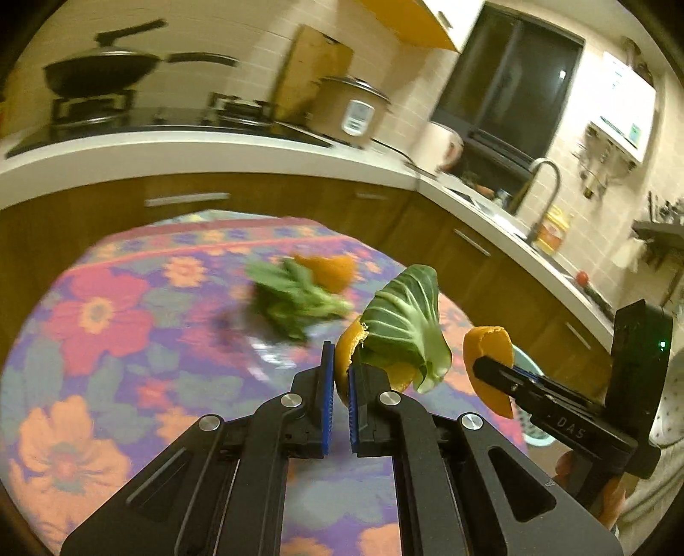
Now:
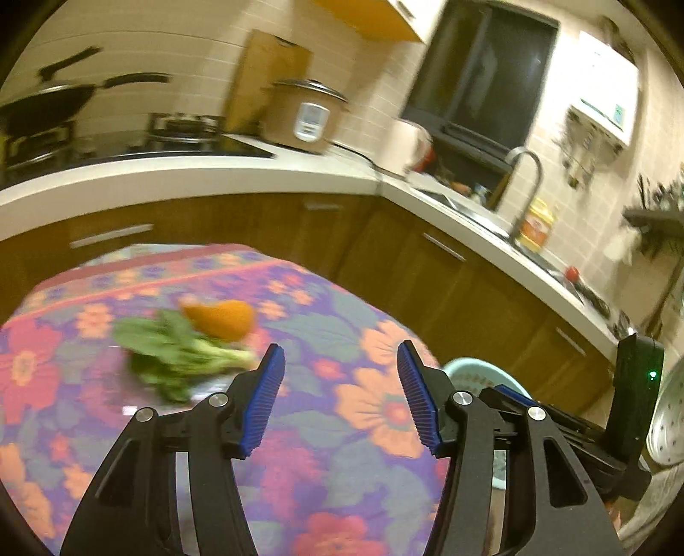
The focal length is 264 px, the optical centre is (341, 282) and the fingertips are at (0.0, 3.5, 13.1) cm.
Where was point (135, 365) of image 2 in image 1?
[260, 303]
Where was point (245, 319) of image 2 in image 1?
[351, 273]
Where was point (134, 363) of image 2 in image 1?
[259, 301]
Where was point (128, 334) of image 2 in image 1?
[257, 275]
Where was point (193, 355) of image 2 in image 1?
[312, 298]
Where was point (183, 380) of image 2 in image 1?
[302, 319]
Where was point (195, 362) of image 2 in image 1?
[312, 304]
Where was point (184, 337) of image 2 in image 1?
[306, 282]
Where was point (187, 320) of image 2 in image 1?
[305, 269]
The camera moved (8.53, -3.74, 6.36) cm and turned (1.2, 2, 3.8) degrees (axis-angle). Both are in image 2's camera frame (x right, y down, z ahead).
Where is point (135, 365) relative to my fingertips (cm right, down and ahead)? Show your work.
Match in image 1: (260, 303)
Lens distortion: too large to triangulate
Estimated depth ≈ 15.1 cm
Right of the camera ≈ -16.1 cm
Down from the camera ≈ 6.5 cm
From the fingertips = (right, down, depth) - fingertips = (-16.1, 6.5, 15.1) - (0.0, 3.5, 13.1) = (-16.1, 3.0, 2.0) cm
Would closing now pinch that exact spot? no
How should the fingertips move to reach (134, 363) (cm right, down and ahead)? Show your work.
Match in image 1: (259, 301)
Lens distortion: too large to triangulate
Estimated depth ≈ 15.1 cm
Right of the camera ≈ -16.3 cm
Down from the camera ≈ 6.3 cm
From the fingertips = (right, down, depth) - fingertips = (-16.3, 6.3, 15.1) - (0.0, 3.5, 13.1) = (-16.3, 2.8, 2.0) cm
Would closing now pinch that exact spot? no
